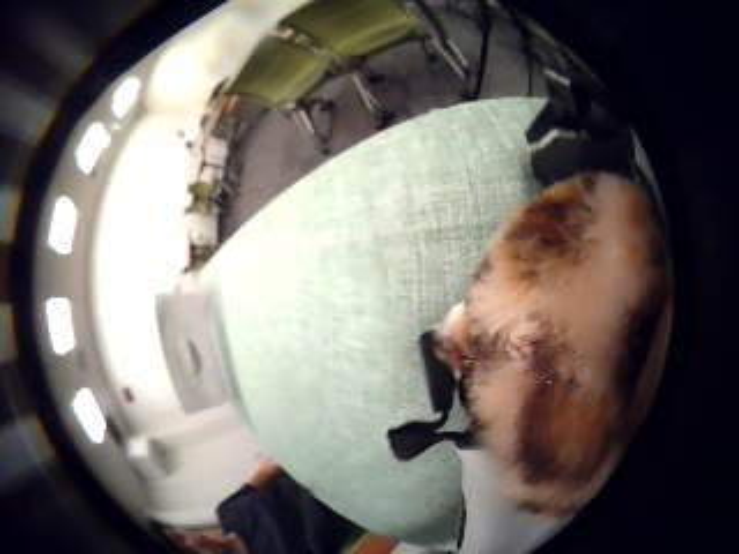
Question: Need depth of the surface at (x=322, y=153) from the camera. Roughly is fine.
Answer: 114cm.

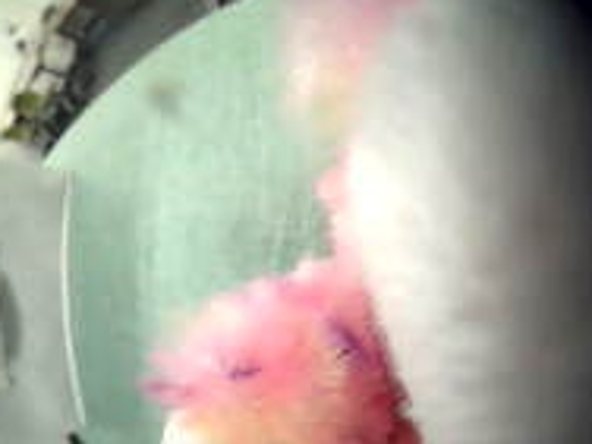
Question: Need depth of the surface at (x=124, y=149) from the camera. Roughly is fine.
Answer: 17cm.

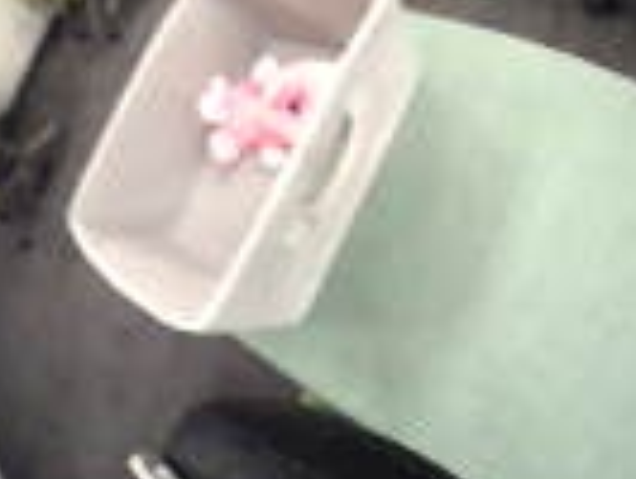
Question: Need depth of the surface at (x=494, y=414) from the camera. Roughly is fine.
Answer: 34cm.

